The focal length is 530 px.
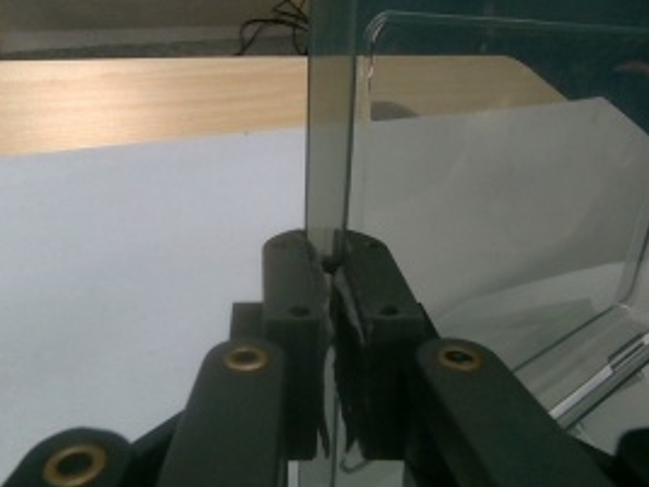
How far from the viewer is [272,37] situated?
1.821 meters

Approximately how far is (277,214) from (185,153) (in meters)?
0.056

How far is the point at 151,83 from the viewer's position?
320 millimetres

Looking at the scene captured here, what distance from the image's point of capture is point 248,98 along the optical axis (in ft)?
1.149

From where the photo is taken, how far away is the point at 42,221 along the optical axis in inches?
7.80

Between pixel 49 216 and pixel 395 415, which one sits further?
pixel 49 216

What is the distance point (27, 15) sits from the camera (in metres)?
1.354

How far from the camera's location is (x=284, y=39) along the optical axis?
184.4 cm

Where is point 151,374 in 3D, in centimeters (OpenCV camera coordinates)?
(-6.1, 4.6, 17.8)

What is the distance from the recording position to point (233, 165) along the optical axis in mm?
264

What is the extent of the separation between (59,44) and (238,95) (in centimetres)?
134.7

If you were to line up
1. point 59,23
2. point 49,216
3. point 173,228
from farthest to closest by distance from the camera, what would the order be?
point 59,23 > point 173,228 > point 49,216

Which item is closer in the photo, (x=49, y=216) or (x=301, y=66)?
(x=49, y=216)

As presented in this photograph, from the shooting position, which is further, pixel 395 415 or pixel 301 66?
pixel 301 66

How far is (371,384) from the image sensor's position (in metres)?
0.075

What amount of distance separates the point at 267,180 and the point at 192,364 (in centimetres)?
11.2

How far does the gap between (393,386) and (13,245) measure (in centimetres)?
17.0

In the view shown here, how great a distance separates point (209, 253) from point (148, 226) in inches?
1.11

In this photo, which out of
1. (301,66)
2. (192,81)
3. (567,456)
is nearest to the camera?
(567,456)

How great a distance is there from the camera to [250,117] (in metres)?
0.337

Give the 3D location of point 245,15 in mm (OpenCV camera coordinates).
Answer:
(-274, -781, 1777)

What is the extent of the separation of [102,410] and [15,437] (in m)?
0.026

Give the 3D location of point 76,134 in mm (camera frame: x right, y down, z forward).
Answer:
(-133, -58, 268)
